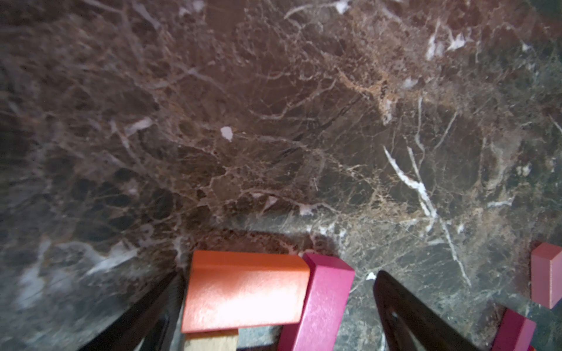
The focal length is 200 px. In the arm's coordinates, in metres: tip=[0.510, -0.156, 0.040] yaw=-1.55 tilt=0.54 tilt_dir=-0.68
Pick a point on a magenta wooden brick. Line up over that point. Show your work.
Magenta wooden brick: pixel (311, 335)
Going straight down, the gripper lands at: (274, 277)
Gap right in the picture ≈ 0.022 m
Gap up in the picture ≈ -0.037 m
Picture right, in the arm's axes = (cos(yaw), sin(yaw)) = (cos(-1.55), sin(-1.55)) = (0.021, -1.000)
Picture up, in the arm's axes = (-sin(yaw), cos(yaw)) = (1.000, 0.021)
Move = gap right × picture right + gap up × picture up = 0.022 × (0.021, -1.000) + (-0.037) × (1.000, 0.021) = (-0.037, -0.023) m
Goal = tip + move = (0.510, -0.156) + (-0.037, -0.023) = (0.473, -0.179) m
Distance to move = √((-0.037)² + (-0.023)²) = 0.044 m
Already lined up (within 0.02 m)? 0.044 ≥ 0.02, so no
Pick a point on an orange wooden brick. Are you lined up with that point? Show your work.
Orange wooden brick: pixel (246, 290)
Going straight down, the gripper lands at: (274, 277)
Gap right in the picture ≈ -0.014 m
Gap up in the picture ≈ -0.004 m
Picture right, in the arm's axes = (cos(yaw), sin(yaw)) = (cos(-1.55), sin(-1.55)) = (0.021, -1.000)
Picture up, in the arm's axes = (-sin(yaw), cos(yaw)) = (1.000, 0.021)
Move = gap right × picture right + gap up × picture up = -0.014 × (0.021, -1.000) + (-0.004) × (1.000, 0.021) = (-0.004, 0.014) m
Goal = tip + move = (0.510, -0.156) + (-0.004, 0.014) = (0.506, -0.142) m
Distance to move = √((-0.004)² + 0.014²) = 0.015 m
Lined up (within 0.02 m)? 0.015 < 0.02, so yes
